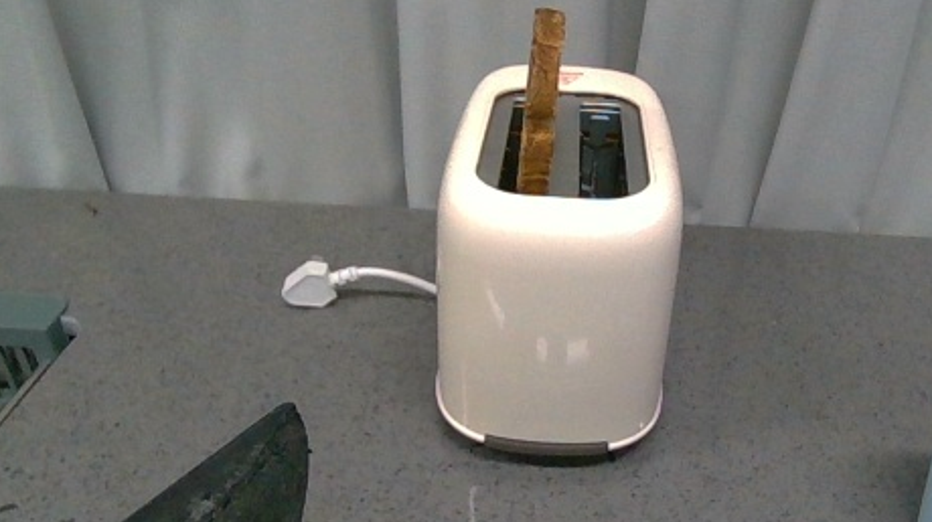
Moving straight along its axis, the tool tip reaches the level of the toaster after 27 centimeters.
